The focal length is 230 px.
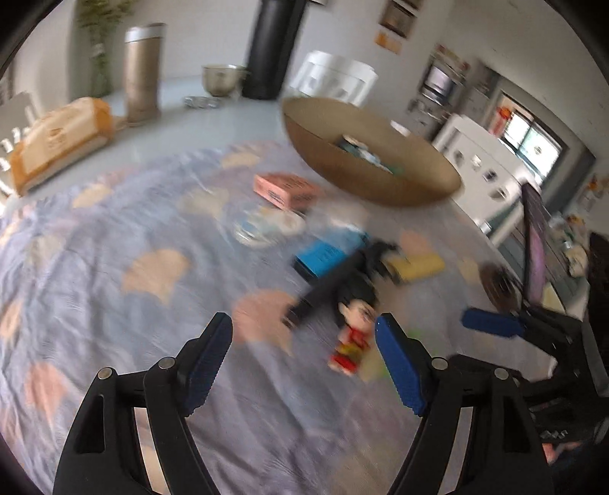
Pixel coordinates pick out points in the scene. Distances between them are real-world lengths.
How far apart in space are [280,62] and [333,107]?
232 millimetres

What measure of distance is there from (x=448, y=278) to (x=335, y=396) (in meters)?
0.189

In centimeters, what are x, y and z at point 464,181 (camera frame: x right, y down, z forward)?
(50.9, -22.9, 58.0)

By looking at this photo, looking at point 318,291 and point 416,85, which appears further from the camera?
point 416,85

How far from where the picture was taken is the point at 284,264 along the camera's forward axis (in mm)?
189

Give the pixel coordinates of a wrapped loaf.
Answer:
[57,137]

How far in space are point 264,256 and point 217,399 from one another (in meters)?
0.115

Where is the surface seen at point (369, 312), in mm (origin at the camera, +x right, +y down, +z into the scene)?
(45, 38, 147)

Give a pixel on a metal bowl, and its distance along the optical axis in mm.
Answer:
[223,78], 408 mm

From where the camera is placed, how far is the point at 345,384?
0.137 meters

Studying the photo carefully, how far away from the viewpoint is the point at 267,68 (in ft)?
1.374

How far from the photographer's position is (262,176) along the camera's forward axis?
0.223 metres

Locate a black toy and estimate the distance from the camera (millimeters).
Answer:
(335, 284), 160 millimeters

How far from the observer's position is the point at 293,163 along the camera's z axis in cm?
29.5

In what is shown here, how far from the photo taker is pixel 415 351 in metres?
0.078

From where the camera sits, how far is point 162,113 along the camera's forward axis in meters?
0.348

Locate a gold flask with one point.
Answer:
[144,72]

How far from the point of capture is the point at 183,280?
15.6 centimetres

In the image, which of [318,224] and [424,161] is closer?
[318,224]

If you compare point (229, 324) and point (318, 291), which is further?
point (318, 291)

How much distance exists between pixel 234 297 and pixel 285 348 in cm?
5.0
